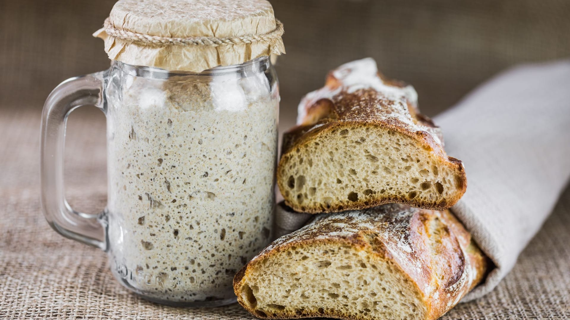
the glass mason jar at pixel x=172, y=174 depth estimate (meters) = 0.412
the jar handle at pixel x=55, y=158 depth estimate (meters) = 0.445
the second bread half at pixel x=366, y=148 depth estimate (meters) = 0.422
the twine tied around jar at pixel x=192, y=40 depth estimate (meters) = 0.389
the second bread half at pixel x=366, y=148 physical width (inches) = 3.3
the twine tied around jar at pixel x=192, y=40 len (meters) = 0.075
